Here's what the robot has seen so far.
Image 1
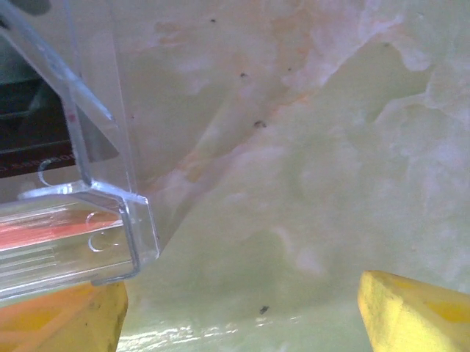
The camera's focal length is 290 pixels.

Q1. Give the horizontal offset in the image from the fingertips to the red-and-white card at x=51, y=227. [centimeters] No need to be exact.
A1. 6 cm to the left

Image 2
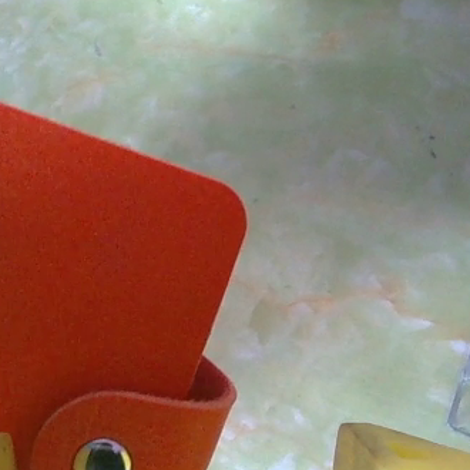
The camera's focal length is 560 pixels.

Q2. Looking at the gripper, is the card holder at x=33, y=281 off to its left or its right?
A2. Left

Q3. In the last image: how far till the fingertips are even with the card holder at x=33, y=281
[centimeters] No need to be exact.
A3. About 1 cm

